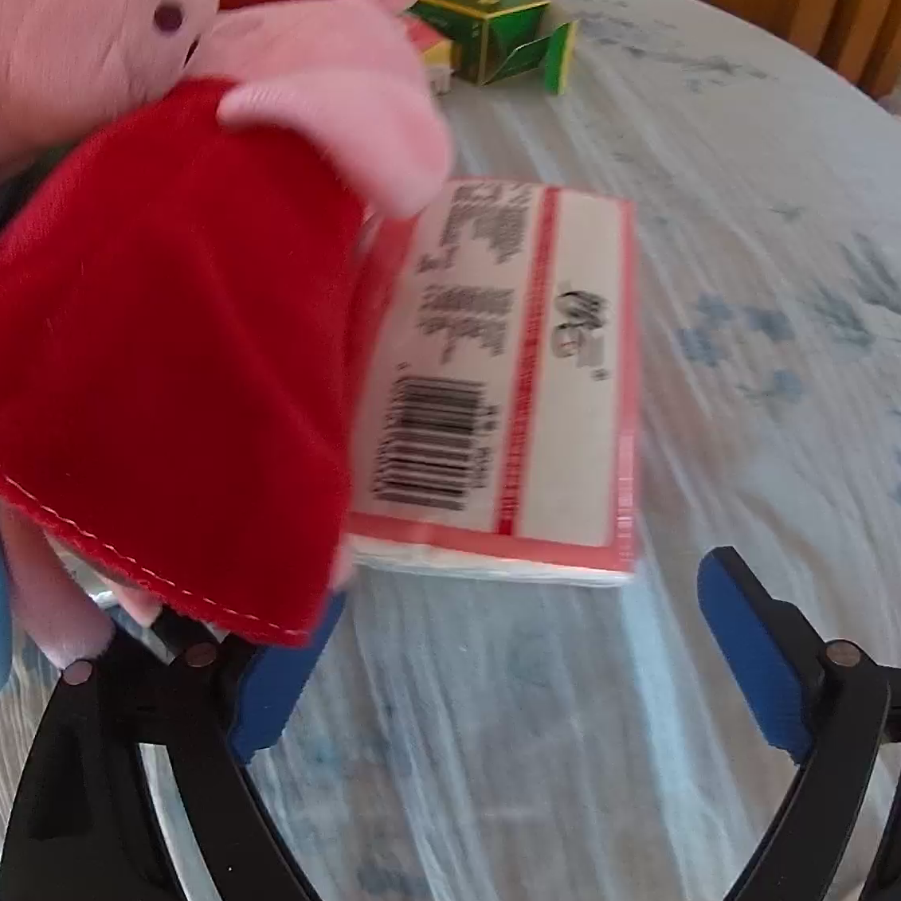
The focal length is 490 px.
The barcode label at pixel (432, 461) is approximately 0.02 metres in width.
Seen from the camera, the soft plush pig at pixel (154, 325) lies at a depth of 0.06 metres.
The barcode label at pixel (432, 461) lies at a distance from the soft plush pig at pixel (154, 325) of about 0.07 metres.
